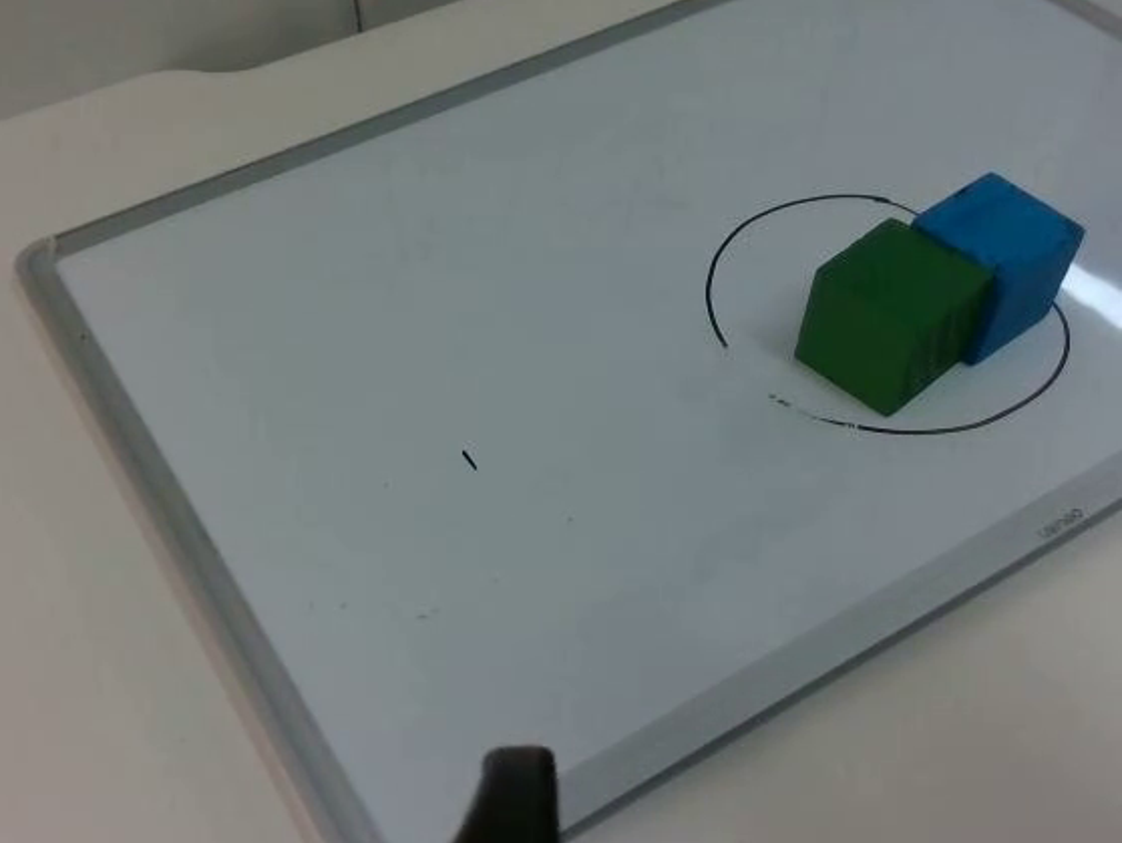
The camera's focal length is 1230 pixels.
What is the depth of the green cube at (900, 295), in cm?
48.3
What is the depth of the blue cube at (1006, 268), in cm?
53.8
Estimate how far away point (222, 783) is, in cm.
42.0
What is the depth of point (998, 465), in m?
0.493
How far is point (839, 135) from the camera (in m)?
0.636
